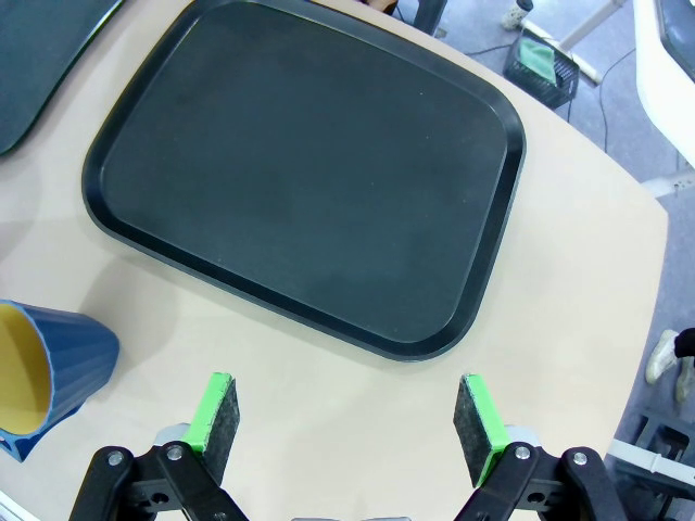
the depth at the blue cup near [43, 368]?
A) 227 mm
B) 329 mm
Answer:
A
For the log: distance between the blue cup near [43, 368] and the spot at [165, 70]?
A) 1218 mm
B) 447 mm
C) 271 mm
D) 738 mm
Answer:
C
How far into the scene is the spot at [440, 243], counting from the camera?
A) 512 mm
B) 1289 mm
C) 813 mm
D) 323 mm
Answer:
D
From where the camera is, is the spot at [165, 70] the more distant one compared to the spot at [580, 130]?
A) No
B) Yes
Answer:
A
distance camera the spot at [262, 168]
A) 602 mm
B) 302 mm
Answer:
B
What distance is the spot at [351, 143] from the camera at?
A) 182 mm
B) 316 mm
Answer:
B
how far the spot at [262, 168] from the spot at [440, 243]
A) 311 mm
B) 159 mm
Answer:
B
